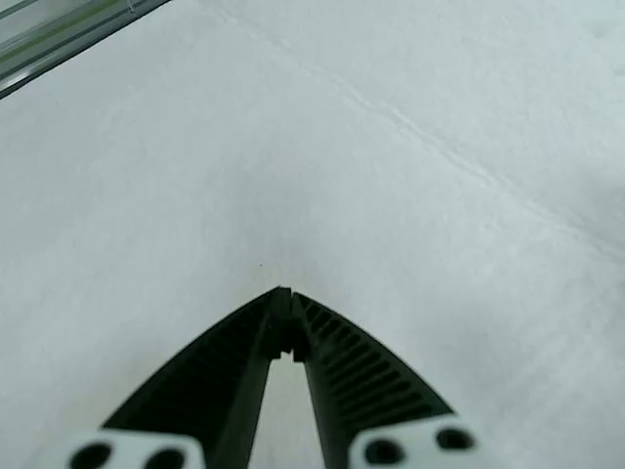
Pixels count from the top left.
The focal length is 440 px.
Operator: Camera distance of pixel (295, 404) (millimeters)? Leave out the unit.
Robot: 189
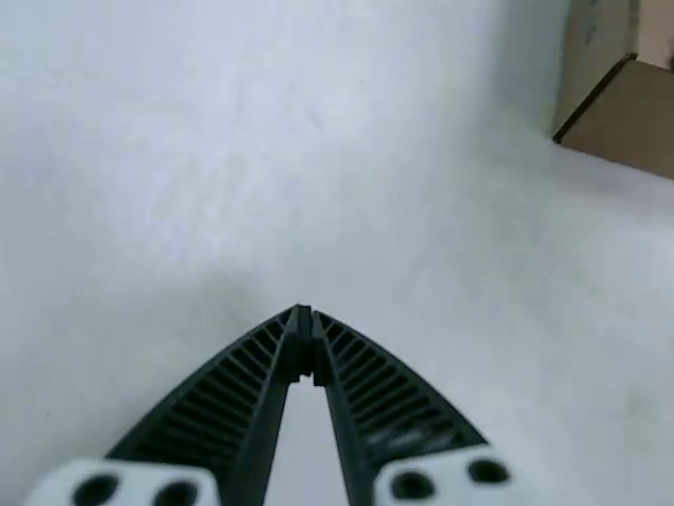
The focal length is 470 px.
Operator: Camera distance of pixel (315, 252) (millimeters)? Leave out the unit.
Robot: 178
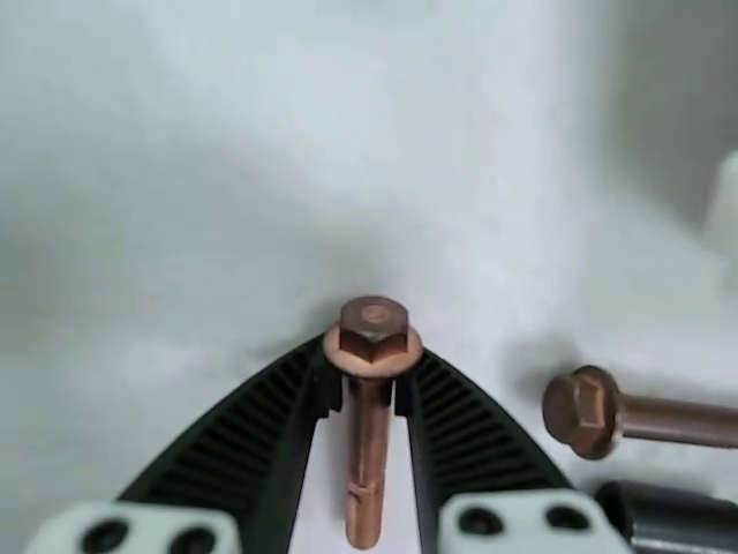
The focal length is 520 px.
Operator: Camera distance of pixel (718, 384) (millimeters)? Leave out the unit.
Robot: 118
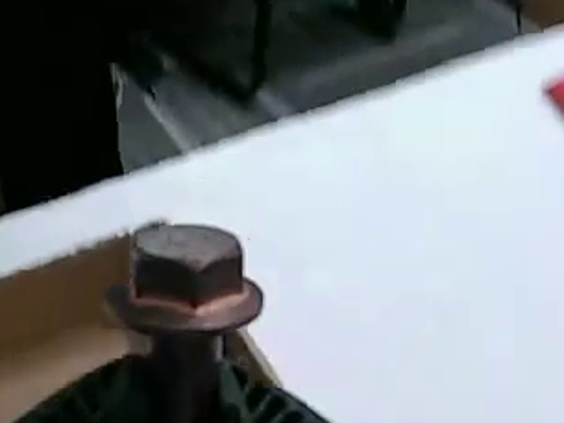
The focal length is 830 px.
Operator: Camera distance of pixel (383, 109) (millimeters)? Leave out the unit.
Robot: 573
